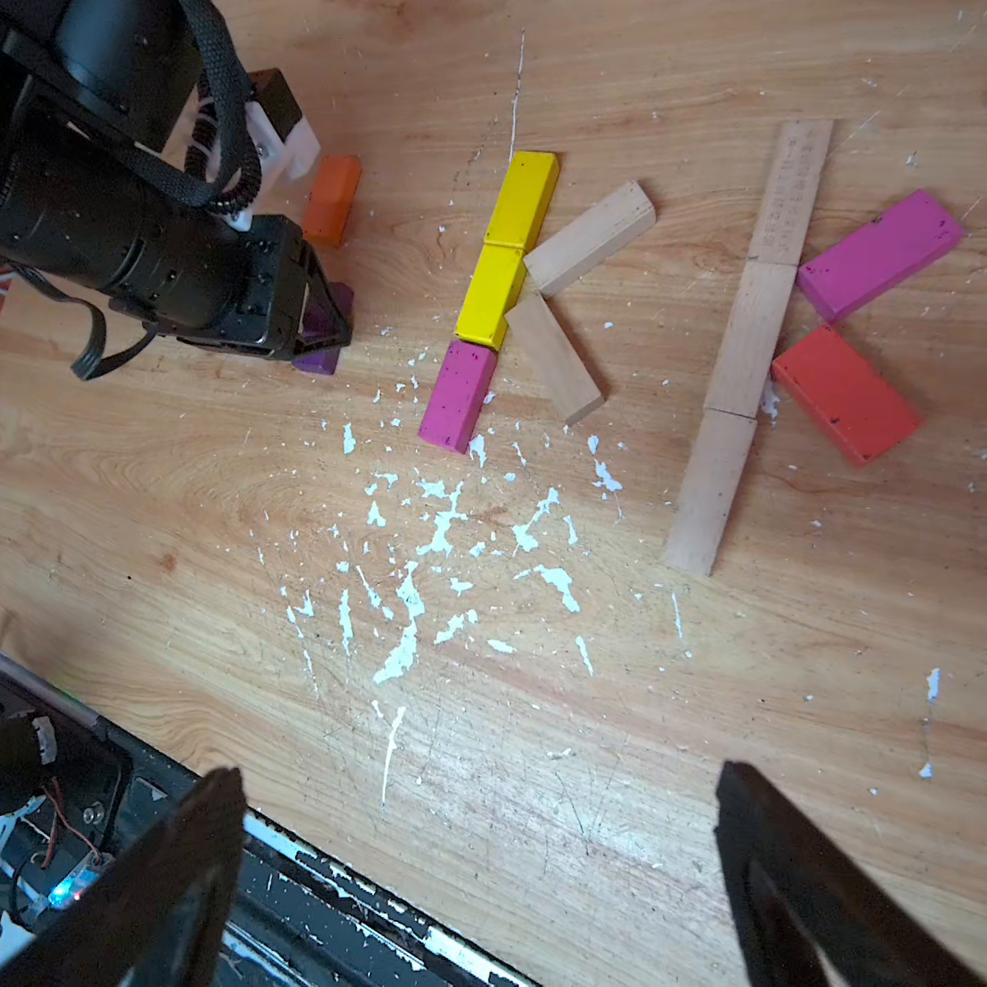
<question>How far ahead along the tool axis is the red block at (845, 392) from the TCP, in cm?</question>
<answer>Approx. 18.6cm.</answer>
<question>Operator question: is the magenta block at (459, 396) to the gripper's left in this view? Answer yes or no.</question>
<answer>Yes</answer>
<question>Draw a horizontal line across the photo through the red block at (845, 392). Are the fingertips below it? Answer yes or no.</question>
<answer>Yes.</answer>
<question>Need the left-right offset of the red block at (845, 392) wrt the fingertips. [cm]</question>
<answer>Close to 16.6cm right.</answer>
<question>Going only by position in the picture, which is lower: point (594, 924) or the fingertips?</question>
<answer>Point (594, 924) is lower in the picture.</answer>
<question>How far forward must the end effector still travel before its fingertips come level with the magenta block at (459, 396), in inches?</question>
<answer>10.2in ahead.</answer>
